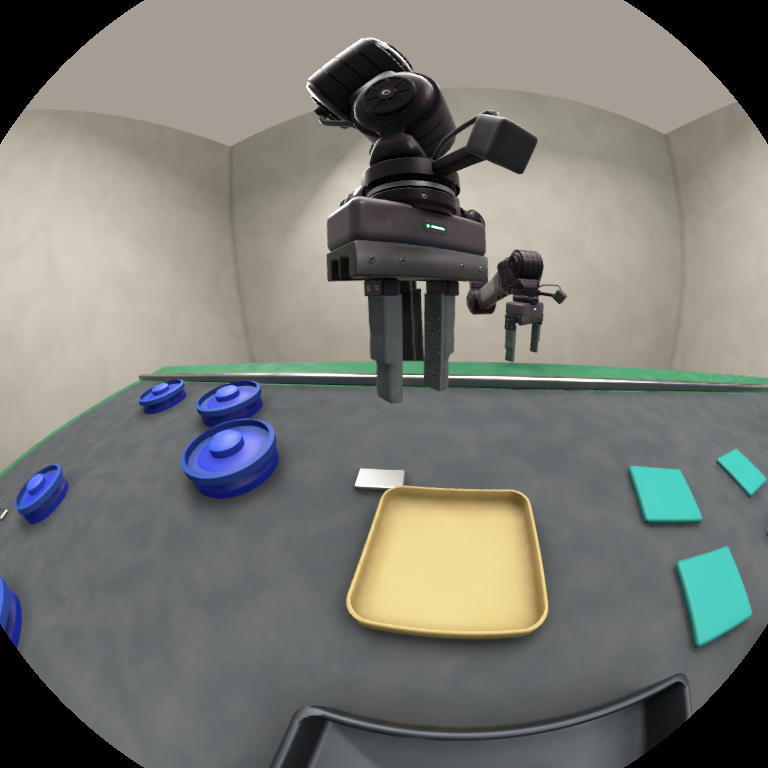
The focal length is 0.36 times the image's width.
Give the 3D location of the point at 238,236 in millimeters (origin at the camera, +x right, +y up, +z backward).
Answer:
(-1690, 1713, -2537)

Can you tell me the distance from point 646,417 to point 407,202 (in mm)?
462

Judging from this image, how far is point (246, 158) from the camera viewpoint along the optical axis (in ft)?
6.930

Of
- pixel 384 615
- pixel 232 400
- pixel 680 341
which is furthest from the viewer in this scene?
pixel 680 341

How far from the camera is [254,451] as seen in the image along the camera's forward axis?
0.924ft

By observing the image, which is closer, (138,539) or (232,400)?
(138,539)

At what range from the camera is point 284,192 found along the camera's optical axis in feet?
7.361

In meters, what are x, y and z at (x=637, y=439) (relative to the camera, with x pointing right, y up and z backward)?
(0.345, -0.076, -0.252)

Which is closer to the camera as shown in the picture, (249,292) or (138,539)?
(138,539)

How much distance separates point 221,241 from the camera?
2.399m

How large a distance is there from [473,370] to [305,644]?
534 millimetres

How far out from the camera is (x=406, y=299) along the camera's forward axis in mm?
970

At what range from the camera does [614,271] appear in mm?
1827

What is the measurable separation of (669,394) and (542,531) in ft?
1.584

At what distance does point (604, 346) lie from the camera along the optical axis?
214.0 cm

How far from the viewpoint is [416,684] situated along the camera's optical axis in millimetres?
87

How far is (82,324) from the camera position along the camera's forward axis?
1056mm

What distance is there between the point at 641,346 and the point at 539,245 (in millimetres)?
1619

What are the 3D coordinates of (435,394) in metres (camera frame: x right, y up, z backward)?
(0.084, -0.017, -0.442)

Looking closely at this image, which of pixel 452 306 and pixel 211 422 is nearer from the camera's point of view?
pixel 452 306

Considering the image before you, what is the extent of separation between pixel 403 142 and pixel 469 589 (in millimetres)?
296

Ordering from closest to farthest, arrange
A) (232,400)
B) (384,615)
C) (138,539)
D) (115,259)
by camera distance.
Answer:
(384,615), (138,539), (232,400), (115,259)

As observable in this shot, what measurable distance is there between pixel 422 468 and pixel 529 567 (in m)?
0.153
